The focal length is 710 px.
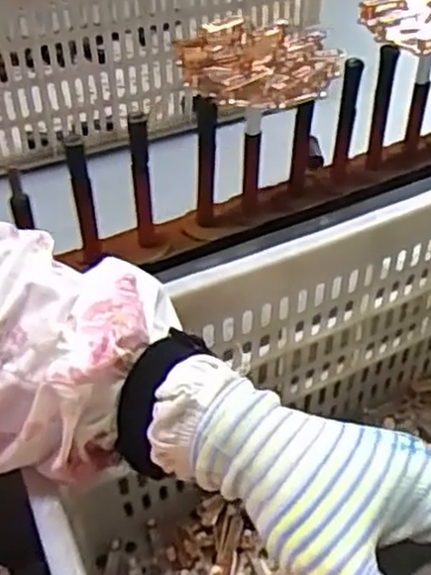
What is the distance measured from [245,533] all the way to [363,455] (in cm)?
34.5

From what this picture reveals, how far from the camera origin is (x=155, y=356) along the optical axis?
1.291ft

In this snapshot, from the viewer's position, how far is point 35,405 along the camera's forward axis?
0.38 meters

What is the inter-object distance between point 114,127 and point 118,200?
89 millimetres

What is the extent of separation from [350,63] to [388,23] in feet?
0.18

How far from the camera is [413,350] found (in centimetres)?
73.1

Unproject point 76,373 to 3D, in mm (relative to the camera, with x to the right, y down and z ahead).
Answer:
(-68, 40, 367)

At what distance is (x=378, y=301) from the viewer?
0.65 m

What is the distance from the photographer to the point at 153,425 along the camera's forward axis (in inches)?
14.80

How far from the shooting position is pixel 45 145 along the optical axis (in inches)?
30.23

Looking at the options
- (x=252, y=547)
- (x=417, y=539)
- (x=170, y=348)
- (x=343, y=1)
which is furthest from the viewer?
(x=343, y=1)

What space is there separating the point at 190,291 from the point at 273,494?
0.654 feet

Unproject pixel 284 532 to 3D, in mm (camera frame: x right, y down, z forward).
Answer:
(31, 106, 340)

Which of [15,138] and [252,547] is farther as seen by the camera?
[15,138]

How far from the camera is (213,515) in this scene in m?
0.68

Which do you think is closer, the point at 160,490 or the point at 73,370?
the point at 73,370

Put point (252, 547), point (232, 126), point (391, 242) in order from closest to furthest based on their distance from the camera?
point (391, 242)
point (252, 547)
point (232, 126)

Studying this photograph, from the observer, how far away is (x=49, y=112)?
74.0cm

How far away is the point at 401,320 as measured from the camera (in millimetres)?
679

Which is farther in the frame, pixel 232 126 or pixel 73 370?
pixel 232 126

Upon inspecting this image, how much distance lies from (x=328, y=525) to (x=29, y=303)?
18.5 centimetres

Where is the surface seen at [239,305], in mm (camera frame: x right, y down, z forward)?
(18, 12, 547)

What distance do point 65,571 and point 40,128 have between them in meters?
0.49
